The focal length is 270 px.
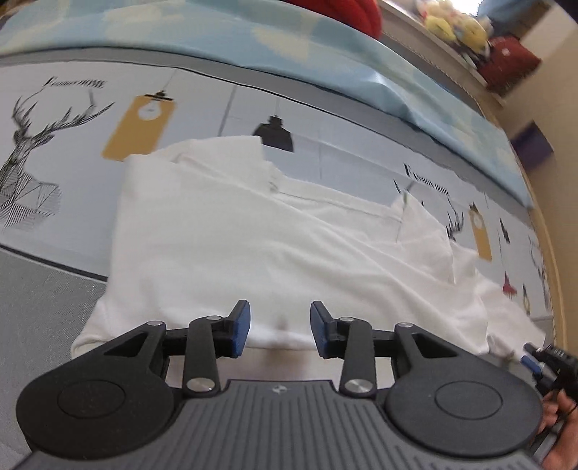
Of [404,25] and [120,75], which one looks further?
[404,25]

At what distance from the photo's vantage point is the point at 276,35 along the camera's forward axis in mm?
421

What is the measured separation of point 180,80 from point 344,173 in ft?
0.920

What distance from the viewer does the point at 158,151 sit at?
26.0 centimetres

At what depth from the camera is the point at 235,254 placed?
25.8 cm

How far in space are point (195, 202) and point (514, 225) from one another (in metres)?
0.838

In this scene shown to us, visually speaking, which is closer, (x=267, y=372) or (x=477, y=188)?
(x=267, y=372)

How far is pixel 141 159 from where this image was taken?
23.7cm

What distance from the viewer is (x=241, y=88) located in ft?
1.193

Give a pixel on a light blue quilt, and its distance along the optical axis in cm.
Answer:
(325, 47), 46.4 cm

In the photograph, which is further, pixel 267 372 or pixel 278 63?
pixel 278 63

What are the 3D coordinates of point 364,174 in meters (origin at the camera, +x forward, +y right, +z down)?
(0.377, 0.121, -0.099)

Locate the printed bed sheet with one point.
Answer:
(54, 162)

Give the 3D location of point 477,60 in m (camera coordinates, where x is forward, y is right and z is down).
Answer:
(0.876, 1.017, -0.950)

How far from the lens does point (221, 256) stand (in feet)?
0.824

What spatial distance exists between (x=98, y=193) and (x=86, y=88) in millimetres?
199

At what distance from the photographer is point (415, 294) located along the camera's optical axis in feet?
0.996

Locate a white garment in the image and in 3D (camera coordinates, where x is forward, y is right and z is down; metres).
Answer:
(252, 235), at (0.271, -0.030, -0.007)

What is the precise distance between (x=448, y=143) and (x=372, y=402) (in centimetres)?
68.2

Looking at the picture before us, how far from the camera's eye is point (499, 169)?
0.657 meters
